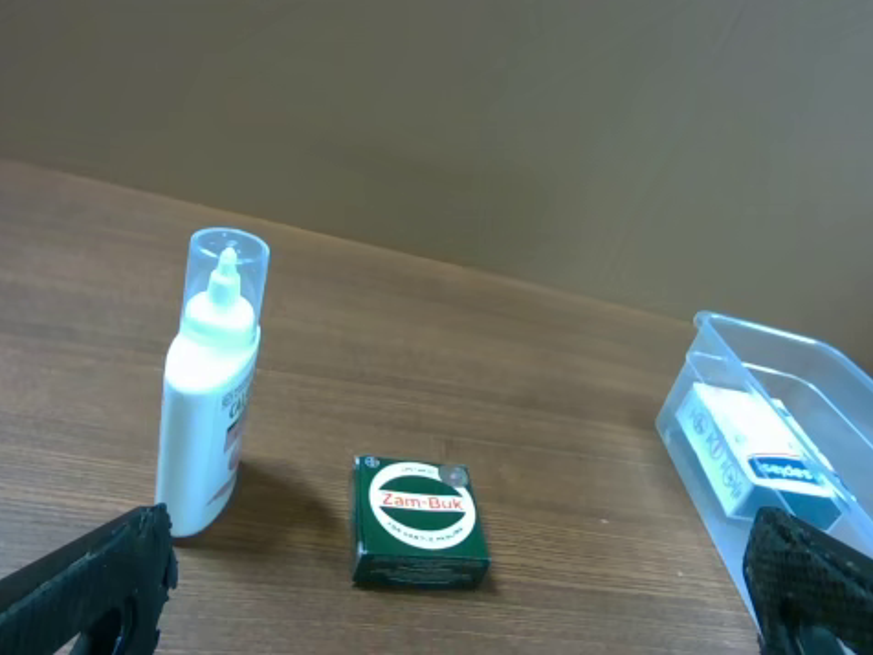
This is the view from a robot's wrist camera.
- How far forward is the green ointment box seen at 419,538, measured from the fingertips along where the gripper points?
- Approximately 5.5in
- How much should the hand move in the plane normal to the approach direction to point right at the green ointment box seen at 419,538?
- Left 0.8in and down 5.6in
